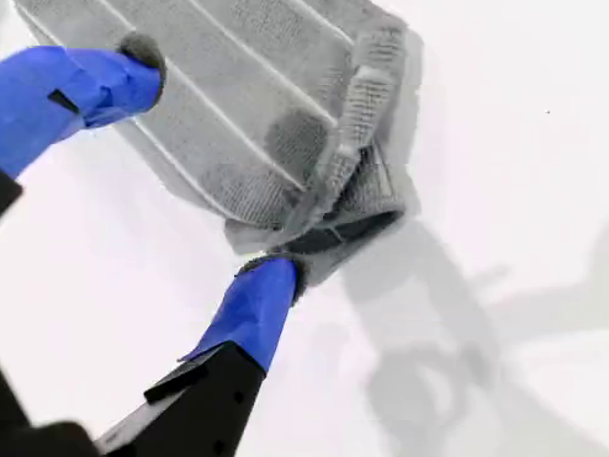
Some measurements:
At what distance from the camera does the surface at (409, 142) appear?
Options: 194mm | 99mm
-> 194mm
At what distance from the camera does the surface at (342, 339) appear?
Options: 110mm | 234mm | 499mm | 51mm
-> 234mm
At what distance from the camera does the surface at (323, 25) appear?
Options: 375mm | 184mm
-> 184mm
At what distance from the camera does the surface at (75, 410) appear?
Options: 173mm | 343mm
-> 343mm
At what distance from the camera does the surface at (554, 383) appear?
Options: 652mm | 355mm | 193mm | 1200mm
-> 193mm
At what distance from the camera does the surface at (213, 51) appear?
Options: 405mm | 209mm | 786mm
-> 209mm
